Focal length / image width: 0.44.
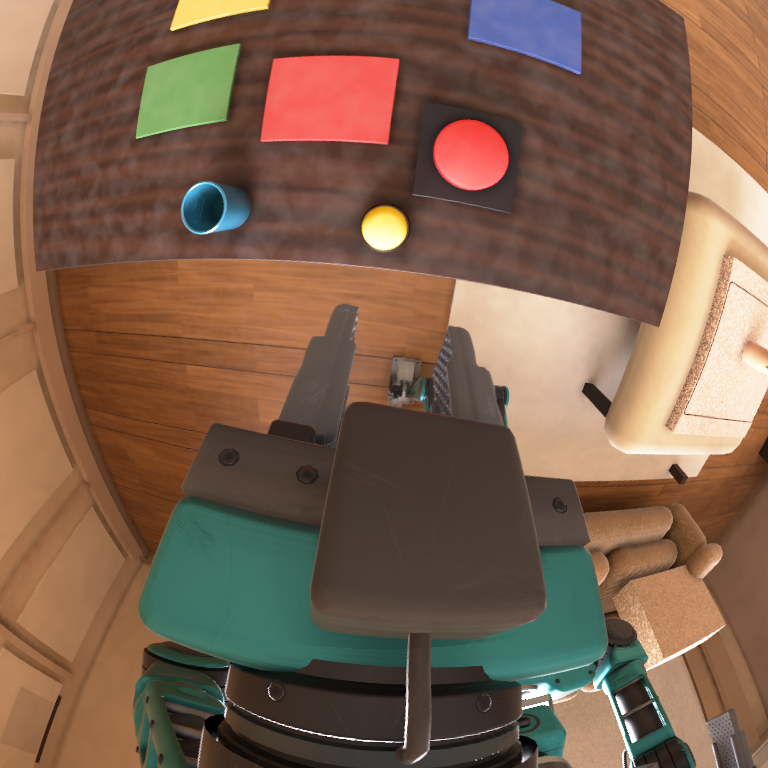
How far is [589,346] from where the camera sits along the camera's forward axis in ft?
4.240

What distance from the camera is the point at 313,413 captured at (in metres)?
0.093

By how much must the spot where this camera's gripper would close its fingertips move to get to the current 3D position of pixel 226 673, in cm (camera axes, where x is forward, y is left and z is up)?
(3.4, 14.1, -26.8)

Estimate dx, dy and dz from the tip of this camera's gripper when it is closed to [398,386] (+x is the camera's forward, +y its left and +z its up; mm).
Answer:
(1150, -50, -30)

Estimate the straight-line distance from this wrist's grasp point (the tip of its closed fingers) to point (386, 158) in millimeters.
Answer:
365

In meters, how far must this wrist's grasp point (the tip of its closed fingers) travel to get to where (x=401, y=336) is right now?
1.177

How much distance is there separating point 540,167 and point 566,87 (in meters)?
0.155

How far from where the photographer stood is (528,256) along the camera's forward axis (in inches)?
17.35

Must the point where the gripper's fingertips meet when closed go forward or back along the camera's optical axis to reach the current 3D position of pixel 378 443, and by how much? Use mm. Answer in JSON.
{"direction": "back", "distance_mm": 107}

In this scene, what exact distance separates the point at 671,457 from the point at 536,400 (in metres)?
1.254

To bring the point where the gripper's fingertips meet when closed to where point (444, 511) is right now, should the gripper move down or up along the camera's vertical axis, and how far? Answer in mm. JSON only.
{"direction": "down", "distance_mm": 38}

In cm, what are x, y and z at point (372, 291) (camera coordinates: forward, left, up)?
(124.1, 4.3, 34.9)

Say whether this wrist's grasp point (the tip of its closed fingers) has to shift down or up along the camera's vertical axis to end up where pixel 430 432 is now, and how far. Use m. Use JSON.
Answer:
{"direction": "down", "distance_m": 0.028}

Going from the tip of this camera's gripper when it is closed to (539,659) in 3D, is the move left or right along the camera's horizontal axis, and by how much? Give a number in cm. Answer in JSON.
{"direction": "right", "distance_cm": 2.2}

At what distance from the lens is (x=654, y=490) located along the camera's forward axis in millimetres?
1747

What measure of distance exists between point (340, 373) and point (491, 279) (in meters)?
0.417

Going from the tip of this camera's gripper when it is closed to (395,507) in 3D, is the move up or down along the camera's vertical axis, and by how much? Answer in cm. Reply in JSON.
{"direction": "down", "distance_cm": 3.7}

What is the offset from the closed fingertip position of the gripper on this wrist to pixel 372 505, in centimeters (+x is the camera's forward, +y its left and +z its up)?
(-11.5, 0.8, -3.6)

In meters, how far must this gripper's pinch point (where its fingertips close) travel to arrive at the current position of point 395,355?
1.201

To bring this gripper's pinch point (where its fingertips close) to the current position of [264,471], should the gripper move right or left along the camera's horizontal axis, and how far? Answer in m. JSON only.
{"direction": "left", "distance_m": 0.032}
